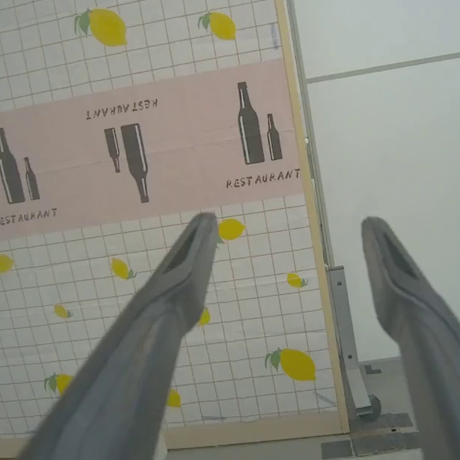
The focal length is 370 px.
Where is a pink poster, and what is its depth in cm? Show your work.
Position in the image: (175, 145)
Endpoints: (53, 103), (73, 227)
Apparent size = sqrt((73 - 53)**2 + (227 - 103)**2) = 126 px
True size ~ 30.1 cm
Depth = focal length * true size / apparent size = 370 * 30.1 / 126 = 88.4 cm
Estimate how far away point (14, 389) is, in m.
0.953
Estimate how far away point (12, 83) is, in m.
0.854
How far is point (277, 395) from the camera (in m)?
0.899
